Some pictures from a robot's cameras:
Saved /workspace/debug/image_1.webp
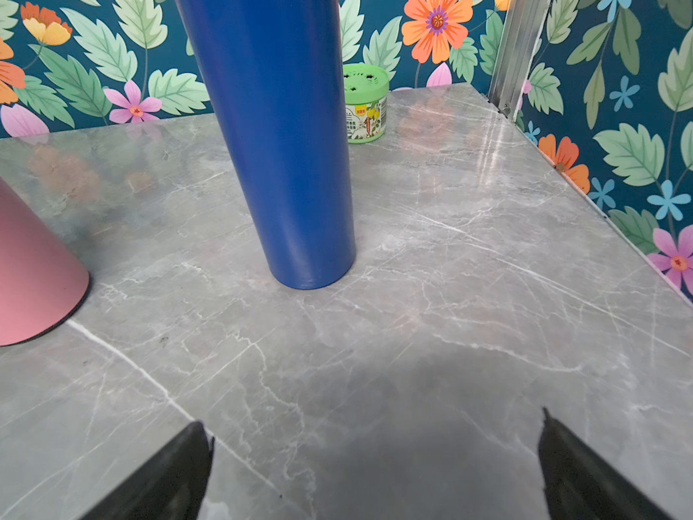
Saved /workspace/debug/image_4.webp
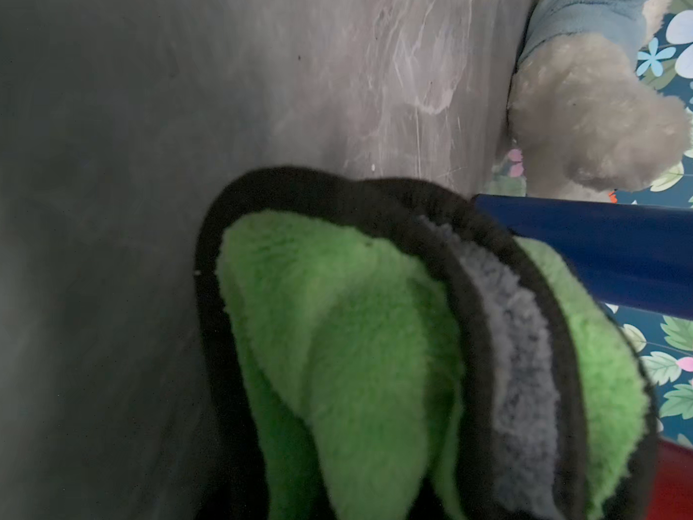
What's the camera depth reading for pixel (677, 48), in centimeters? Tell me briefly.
Close to 34.5cm.

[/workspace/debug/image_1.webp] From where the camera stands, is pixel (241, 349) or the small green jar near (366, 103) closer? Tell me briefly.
That's pixel (241, 349).

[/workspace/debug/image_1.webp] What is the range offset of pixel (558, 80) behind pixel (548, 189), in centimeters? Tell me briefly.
7.2cm farther.

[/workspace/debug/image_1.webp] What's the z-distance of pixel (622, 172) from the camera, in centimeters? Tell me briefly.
The camera is 30.0cm from pixel (622, 172).

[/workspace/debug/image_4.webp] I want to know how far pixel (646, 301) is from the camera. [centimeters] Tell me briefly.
Estimated at 18.2cm.

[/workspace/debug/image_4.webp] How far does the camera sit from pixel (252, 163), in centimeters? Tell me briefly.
I'd estimate 8.9cm.

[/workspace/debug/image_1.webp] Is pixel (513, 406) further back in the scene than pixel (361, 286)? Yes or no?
No

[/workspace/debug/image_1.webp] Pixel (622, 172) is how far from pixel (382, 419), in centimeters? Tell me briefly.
approx 31.6cm

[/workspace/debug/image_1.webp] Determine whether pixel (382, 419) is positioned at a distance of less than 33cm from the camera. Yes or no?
Yes

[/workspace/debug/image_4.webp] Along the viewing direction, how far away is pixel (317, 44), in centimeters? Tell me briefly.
Its depth is about 10.1cm.

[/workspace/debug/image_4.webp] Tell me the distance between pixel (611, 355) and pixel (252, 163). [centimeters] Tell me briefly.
roughly 9.2cm

